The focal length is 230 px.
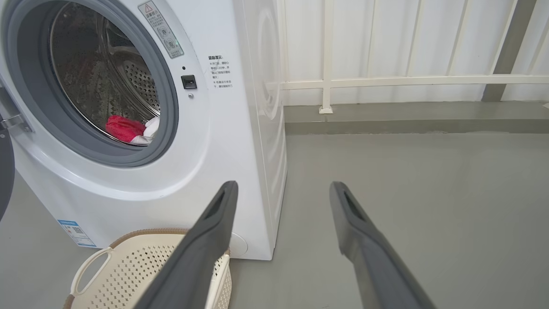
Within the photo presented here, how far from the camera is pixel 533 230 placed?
618mm

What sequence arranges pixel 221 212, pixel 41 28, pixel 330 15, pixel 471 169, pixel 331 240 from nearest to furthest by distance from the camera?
pixel 221 212 → pixel 41 28 → pixel 331 240 → pixel 471 169 → pixel 330 15

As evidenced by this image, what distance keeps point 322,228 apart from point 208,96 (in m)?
0.518

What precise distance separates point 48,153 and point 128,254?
0.992 feet

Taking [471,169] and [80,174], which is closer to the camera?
[80,174]

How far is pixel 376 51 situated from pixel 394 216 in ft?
2.924

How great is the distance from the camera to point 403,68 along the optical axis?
1228 millimetres

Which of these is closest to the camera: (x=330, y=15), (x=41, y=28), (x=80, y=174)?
(x=41, y=28)

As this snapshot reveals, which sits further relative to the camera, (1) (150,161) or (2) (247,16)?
(1) (150,161)

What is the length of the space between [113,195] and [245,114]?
405mm

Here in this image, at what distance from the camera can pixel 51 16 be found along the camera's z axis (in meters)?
0.432

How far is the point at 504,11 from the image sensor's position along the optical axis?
41.77 inches

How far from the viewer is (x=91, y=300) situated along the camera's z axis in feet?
1.496

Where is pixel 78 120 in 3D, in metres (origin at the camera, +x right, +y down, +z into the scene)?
(-0.466, -0.080, 0.544)

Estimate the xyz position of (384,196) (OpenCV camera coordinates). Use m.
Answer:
(0.386, 0.149, 0.809)

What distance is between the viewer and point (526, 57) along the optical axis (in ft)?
3.776

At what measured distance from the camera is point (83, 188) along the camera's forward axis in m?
0.541

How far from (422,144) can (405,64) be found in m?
0.435

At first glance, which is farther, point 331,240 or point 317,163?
point 317,163

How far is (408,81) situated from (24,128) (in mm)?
1475

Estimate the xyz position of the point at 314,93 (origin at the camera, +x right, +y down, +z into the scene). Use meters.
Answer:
(0.236, -0.357, 1.397)

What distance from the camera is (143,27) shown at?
367 millimetres

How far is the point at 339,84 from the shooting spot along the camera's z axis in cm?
129.9
